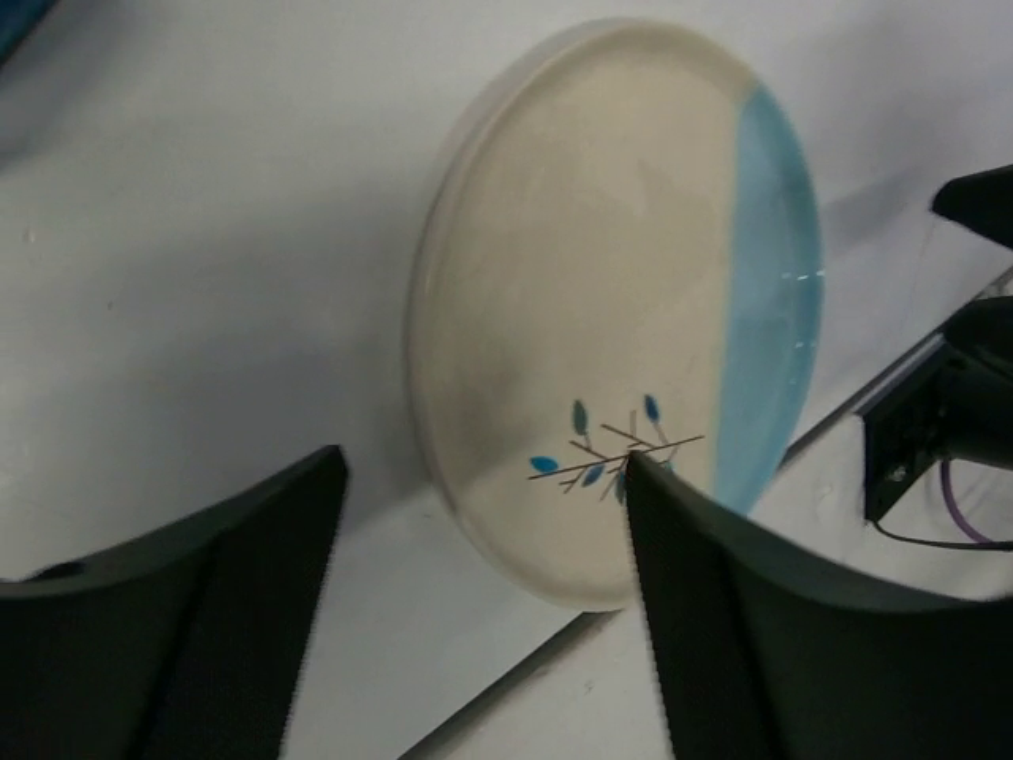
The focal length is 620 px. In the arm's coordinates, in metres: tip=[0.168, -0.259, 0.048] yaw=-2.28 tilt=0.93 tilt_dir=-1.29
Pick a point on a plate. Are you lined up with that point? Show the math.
Plate: at (618, 296)
Spot straight below the gripper: (409, 429)
Gap right in the image ≈ 0.079 m
Gap up in the image ≈ 0.039 m
Image right, in the arm's axes = (cos(yaw), sin(yaw)) = (cos(-2.28), sin(-2.28)) = (-0.651, -0.759)
Image up, in the arm's axes = (-sin(yaw), cos(yaw)) = (0.759, -0.651)
Move = gap right × image right + gap up × image up = 0.079 × (-0.651, -0.759) + 0.039 × (0.759, -0.651) = (-0.022, -0.085) m
New position = tip + move = (0.168, -0.259) + (-0.022, -0.085) = (0.146, -0.344) m
Length of the move = √((-0.022)² + (-0.085)²) = 0.088 m
Lined up (within 0.02 m)? 0.088 ≥ 0.02, so no
